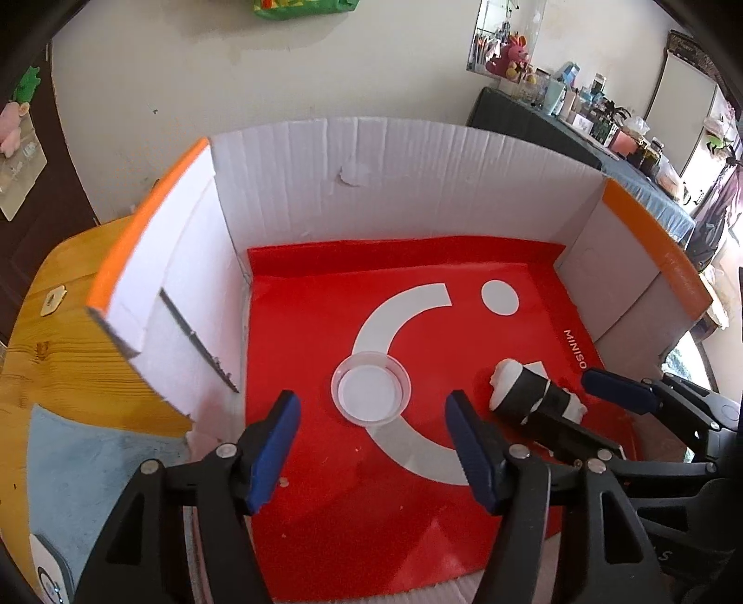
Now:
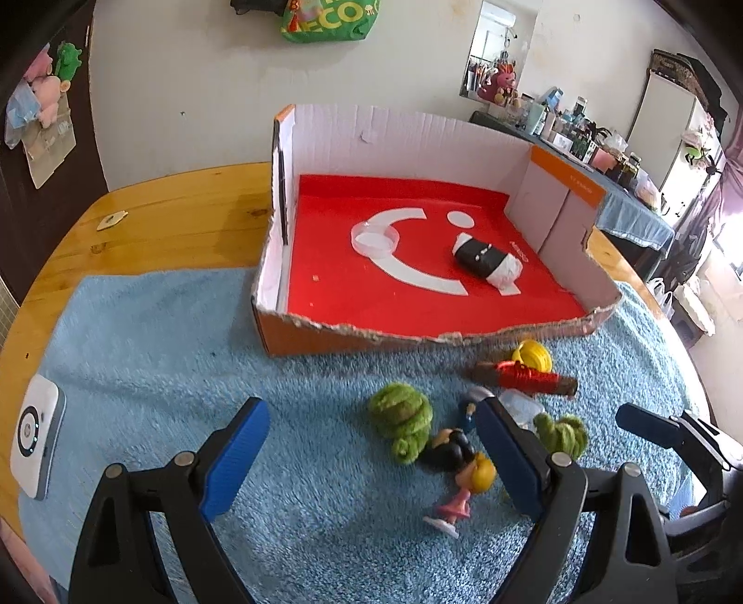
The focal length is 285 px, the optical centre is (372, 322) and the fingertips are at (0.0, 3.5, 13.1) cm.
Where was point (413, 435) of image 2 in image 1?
out of view
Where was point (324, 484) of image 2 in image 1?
out of view
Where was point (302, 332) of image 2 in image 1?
out of view
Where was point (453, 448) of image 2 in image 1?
out of view
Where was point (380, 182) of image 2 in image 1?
[378, 246]
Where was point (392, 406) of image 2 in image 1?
out of view
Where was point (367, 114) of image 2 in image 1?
[346, 135]
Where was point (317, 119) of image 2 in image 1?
[256, 157]
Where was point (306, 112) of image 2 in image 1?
[232, 148]
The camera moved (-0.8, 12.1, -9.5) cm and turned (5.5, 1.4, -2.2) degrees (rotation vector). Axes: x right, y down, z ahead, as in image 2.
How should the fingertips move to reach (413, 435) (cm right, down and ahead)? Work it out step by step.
Same point in image 1: out of view, so can't triangulate
Depth ≈ 12.8 cm
Right of the camera ≈ 2.0 cm
Down from the camera ≈ 5.4 cm
Offset = (right, down, depth) - fingertips = (2.0, 5.4, 12.8) - (0.0, 3.5, 13.1) = (2.0, 1.9, -0.3) cm
Would the fingertips close on that exact spot? maybe
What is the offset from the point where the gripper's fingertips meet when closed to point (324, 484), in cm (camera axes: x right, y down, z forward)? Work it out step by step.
Same point in image 1: out of view, so can't triangulate
Depth ≈ 12.5 cm
Right of the camera ≈ -2.4 cm
Down from the camera ≈ 8.1 cm
Offset = (right, down, depth) - fingertips = (-2.4, 8.1, 12.5) - (0.0, 3.5, 13.1) = (-2.4, 4.6, -0.6) cm
Would the fingertips close on that exact spot? no
